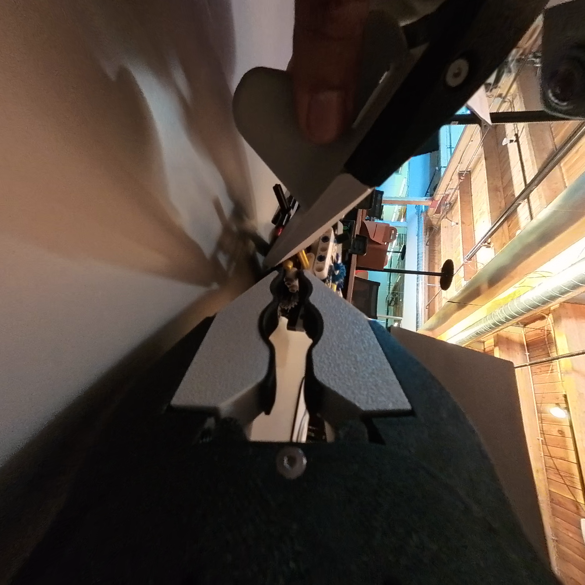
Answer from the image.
which farther pixel (x=258, y=472) vs pixel (x=239, y=45) = pixel (x=239, y=45)
distance to pixel (x=540, y=292) minus distance to pixel (x=284, y=267) = 2.482 m
camera proximity pixel (x=74, y=443) vs pixel (x=530, y=427) = pixel (x=74, y=443)
range to pixel (x=463, y=294) = 4.110 m
pixel (x=239, y=45) to pixel (x=530, y=427) dist = 5.126 m
